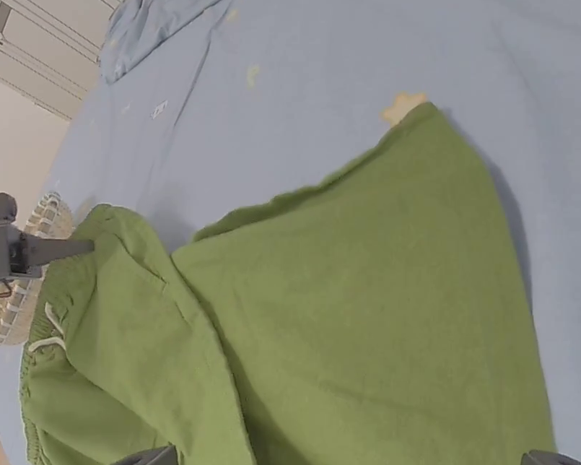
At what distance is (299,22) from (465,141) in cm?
28.9

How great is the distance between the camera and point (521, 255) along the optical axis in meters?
0.154

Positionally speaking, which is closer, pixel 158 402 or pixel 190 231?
pixel 158 402

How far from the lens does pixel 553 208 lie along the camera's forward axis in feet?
0.501

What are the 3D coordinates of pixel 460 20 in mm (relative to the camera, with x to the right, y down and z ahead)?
(121, -161, 244)

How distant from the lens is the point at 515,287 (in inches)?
5.65

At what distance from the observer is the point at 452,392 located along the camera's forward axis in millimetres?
145

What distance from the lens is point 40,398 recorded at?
0.328 m

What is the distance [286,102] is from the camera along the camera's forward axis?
0.338 meters

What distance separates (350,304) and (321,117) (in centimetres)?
16.7

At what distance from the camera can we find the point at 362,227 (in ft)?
0.675

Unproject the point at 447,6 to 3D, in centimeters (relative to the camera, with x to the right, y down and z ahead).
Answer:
(11.8, -18.3, 26.0)

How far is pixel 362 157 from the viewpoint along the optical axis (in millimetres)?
236

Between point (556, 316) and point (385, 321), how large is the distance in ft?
0.264

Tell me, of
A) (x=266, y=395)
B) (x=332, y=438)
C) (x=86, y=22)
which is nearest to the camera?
(x=332, y=438)

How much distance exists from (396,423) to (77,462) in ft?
1.047

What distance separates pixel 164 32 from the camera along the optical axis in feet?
2.589

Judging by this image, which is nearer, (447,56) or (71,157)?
(447,56)

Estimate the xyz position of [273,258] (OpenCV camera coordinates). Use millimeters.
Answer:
(-11, 16, 228)

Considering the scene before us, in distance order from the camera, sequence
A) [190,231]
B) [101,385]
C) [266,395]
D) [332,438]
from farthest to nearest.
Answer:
[190,231] > [101,385] > [266,395] > [332,438]

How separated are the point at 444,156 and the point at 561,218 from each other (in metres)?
0.072

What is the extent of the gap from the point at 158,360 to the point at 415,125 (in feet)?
0.768
